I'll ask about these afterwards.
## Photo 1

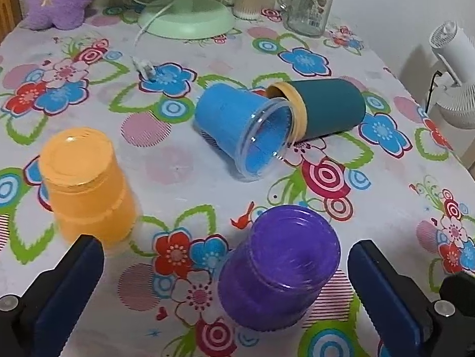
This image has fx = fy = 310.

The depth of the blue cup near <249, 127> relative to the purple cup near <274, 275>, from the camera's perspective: farther.
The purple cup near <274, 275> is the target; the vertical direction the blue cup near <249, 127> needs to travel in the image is down.
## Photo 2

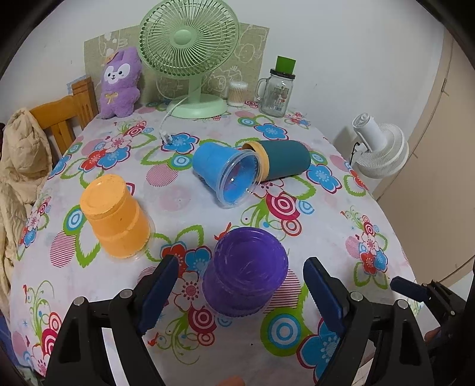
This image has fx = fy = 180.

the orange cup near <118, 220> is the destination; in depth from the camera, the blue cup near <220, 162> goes closer
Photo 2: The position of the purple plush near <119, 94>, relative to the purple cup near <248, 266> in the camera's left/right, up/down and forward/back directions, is 0.334 m to the left, 0.347 m up and 0.232 m forward.
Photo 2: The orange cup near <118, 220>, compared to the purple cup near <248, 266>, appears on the left side in the image.
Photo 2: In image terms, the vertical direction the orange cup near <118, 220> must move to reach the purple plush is up.
